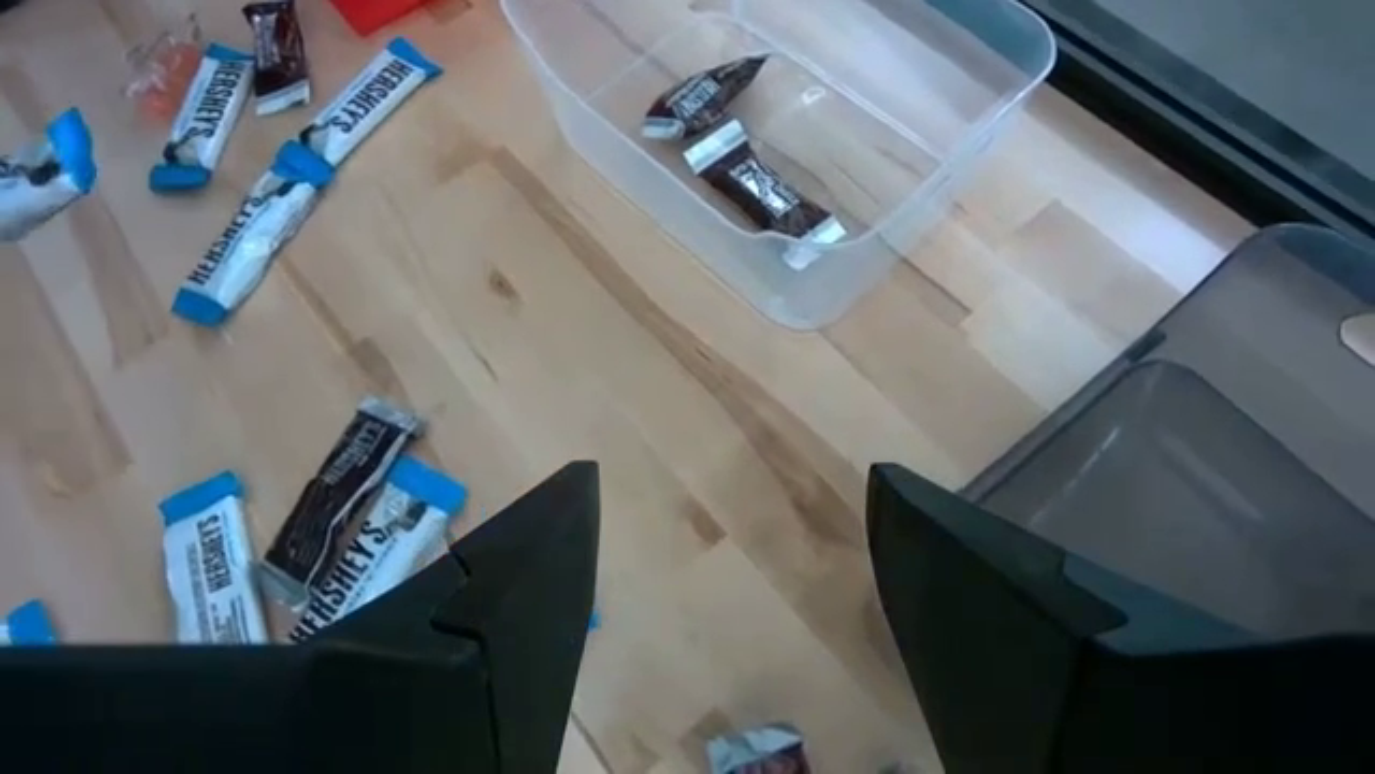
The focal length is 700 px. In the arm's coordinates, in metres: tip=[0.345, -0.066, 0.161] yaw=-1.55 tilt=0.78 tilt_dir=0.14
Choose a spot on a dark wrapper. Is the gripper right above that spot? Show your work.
Dark wrapper: pixel (340, 491)
Going straight down, the gripper lands at: (764, 613)
Error right in the picture ≈ -0.167 m
Error up in the picture ≈ 0.044 m
Picture right, in the arm's axes = (cos(yaw), sin(yaw)) = (cos(-1.55), sin(-1.55)) = (0.021, -1.000)
Picture up, in the arm's axes = (-sin(yaw), cos(yaw)) = (1.000, 0.021)
Move = error right × picture right + error up × picture up = -0.167 × (0.021, -1.000) + 0.044 × (1.000, 0.021) = (0.040, 0.168) m
Goal = tip + move = (0.345, -0.066) + (0.040, 0.168) = (0.385, 0.102) m
Length of the move = √(0.040² + 0.168²) = 0.173 m
Lined up (within 0.02 m)? 0.173 ≥ 0.02, so no
